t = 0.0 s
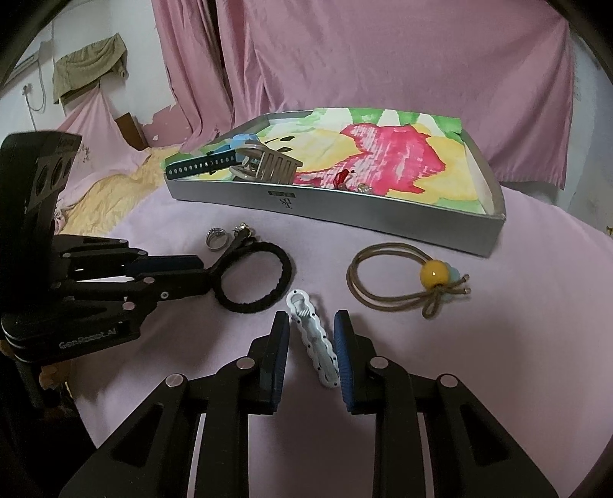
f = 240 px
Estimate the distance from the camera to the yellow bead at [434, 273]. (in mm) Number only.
116
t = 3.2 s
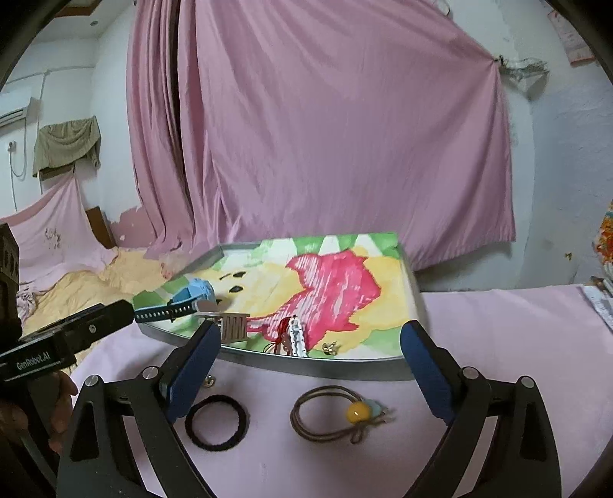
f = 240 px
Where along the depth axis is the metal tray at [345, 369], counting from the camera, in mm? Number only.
172
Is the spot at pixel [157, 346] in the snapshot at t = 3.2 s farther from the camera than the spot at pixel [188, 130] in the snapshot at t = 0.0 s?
No.
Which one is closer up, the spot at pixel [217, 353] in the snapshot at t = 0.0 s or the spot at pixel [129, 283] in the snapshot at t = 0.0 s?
spot at pixel [129, 283] in the snapshot at t = 0.0 s
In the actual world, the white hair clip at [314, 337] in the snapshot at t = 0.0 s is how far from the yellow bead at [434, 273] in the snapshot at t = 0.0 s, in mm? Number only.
74
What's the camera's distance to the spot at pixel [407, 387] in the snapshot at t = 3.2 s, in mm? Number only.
166
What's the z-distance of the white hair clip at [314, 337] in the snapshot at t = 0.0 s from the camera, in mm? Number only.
121
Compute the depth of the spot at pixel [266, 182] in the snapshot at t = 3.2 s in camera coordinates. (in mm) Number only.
972
